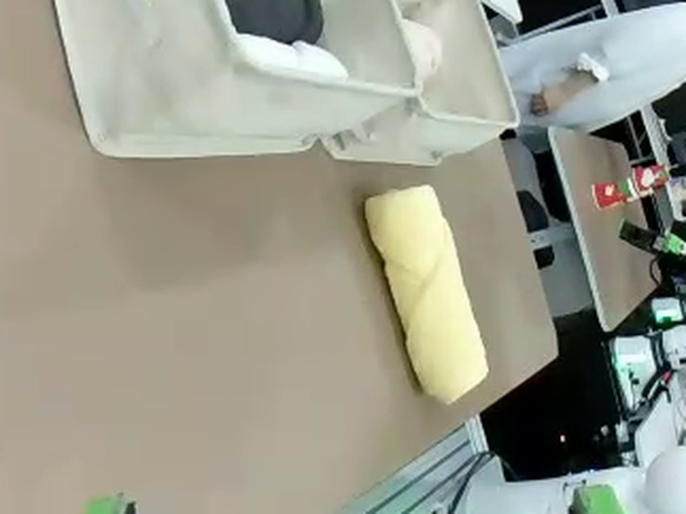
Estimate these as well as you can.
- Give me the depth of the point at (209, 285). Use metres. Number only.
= 0.576
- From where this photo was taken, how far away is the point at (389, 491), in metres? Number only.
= 0.964
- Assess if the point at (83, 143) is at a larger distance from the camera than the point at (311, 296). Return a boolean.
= False
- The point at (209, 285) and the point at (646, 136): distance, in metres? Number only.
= 4.056
